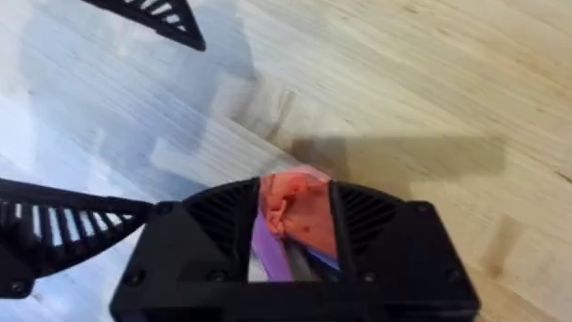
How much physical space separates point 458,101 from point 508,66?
0.143 feet

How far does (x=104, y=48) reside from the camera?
0.979 feet

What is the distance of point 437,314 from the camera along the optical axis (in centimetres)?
9.8

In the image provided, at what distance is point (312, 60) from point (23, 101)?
0.263 metres

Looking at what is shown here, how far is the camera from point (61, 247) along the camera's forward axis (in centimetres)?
16.5

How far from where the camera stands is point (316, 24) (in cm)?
27.1

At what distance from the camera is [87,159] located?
0.981ft

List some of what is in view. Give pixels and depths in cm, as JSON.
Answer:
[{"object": "pink fabric", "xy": [296, 212], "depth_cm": 20.6}]

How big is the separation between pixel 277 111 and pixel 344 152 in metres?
0.063

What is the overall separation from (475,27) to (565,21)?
0.201ft

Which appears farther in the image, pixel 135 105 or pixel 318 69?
pixel 135 105

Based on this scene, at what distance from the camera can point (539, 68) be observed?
246 mm

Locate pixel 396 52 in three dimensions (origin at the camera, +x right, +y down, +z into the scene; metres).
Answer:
(0.086, -0.084, 0.262)

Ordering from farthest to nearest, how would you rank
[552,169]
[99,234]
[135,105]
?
[135,105] > [552,169] > [99,234]

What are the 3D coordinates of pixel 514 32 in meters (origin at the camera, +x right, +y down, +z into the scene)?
(0.170, -0.096, 0.249)

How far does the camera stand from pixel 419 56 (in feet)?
0.851

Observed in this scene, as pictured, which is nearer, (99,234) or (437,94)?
(99,234)

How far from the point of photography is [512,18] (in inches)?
9.83
